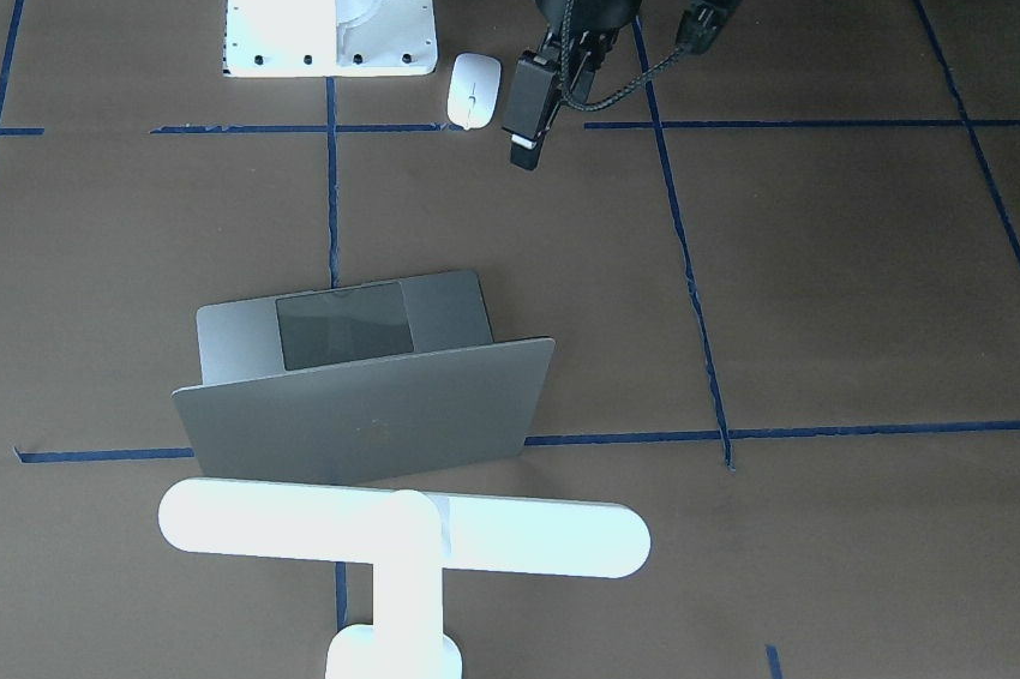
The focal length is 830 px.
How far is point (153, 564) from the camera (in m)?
0.782
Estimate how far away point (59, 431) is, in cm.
83.2
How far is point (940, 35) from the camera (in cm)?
111.6
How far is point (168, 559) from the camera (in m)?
0.780
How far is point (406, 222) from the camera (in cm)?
94.7
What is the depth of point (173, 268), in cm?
91.3
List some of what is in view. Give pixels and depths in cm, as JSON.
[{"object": "grey laptop", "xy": [391, 380], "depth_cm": 66.4}]
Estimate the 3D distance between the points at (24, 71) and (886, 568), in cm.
110.4
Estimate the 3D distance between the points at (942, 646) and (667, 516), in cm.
27.5
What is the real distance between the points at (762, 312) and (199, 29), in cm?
76.6
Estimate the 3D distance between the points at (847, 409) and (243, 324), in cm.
64.8
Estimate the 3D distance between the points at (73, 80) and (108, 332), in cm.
34.8
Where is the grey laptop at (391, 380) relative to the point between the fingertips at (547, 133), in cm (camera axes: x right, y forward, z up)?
-12.4, 0.6, -19.6
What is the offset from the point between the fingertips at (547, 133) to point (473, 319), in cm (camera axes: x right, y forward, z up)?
-3.7, 23.0, -14.0
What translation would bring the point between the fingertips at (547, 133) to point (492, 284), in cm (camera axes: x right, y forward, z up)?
-1.2, 26.2, -10.0
